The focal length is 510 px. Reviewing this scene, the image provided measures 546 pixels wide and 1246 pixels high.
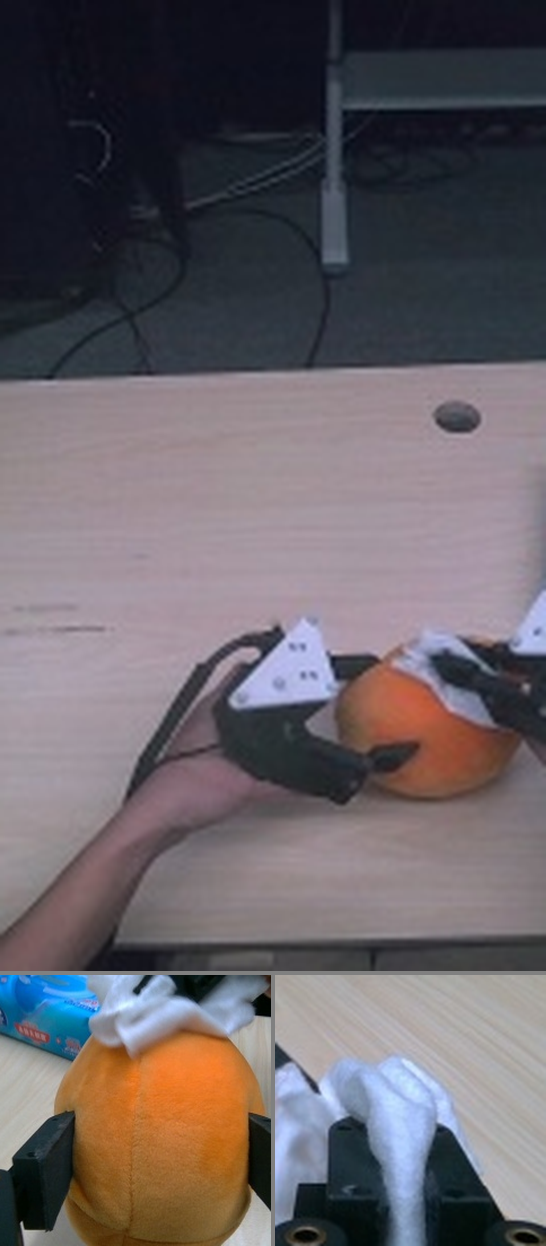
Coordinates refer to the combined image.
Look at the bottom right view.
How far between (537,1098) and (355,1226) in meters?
0.26

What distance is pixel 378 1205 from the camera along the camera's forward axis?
74 millimetres

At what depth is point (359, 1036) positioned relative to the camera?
13.17 inches

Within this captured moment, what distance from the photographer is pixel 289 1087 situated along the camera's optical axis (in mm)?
128

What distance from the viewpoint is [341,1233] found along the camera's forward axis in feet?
0.22

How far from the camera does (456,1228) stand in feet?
0.25

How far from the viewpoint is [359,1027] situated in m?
0.34

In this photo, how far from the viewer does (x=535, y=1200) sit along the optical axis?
0.27 m

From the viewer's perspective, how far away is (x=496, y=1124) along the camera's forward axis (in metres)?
0.30

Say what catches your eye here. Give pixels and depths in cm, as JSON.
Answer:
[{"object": "white wipe", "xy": [401, 1119], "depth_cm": 9.1}]

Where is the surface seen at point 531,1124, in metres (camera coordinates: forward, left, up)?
(0.303, -0.067, -0.008)

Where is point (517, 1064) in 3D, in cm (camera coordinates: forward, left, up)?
(33.9, -6.7, 3.0)

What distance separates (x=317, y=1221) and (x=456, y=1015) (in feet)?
1.02

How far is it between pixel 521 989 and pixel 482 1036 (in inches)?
2.92
